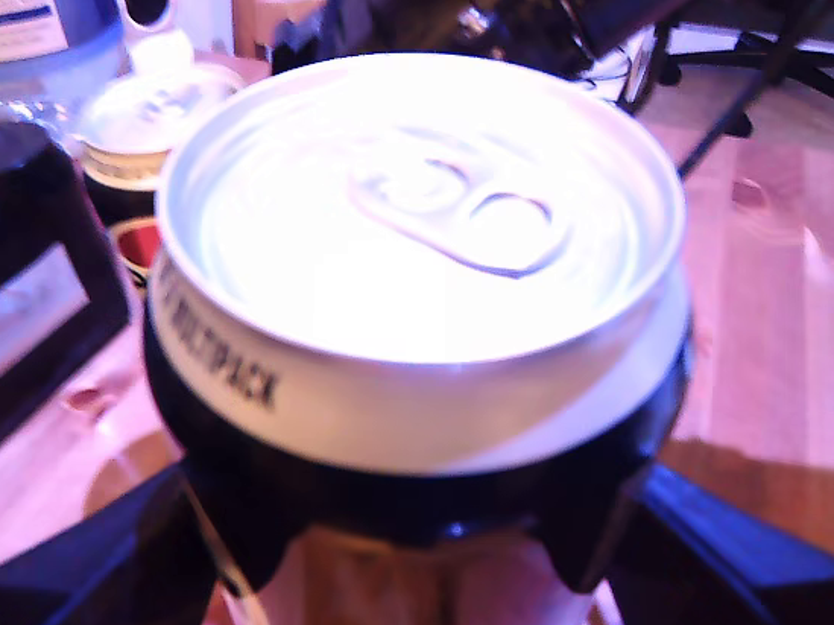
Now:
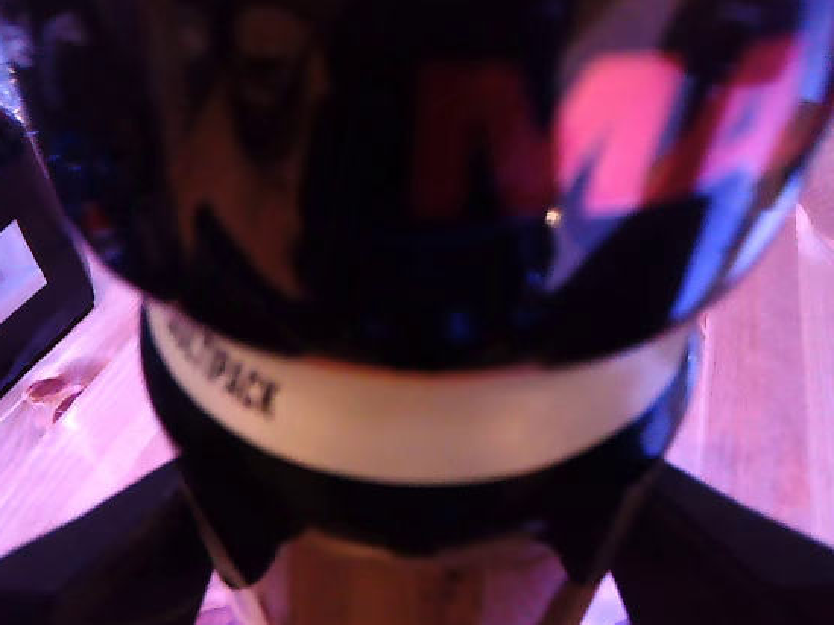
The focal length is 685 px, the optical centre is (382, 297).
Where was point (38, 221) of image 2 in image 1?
[82, 244]
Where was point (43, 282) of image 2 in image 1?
[85, 301]
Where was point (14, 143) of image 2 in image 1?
[62, 173]
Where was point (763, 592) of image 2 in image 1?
on the gripper
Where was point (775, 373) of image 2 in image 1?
[779, 392]
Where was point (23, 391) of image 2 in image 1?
[64, 400]
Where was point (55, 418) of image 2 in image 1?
[91, 425]
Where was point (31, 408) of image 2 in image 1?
[69, 415]
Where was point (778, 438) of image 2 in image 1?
[779, 455]
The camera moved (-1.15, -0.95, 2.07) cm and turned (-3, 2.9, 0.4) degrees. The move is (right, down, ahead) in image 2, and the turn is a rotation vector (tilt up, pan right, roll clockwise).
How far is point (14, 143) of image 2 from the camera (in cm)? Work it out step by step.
In image 1: (62, 173)
Lens distortion: small
Without the rotation = (62, 173) rotated by (3, -2.9, -0.4) degrees = (14, 134)
Parallax in y = 134 - 143 = -9 px, too small to triangulate
Estimated depth ≈ 31.5 cm
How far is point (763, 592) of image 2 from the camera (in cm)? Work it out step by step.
In image 1: it moves with the camera, so can't triangulate
Estimated depth ≈ 7.7 cm
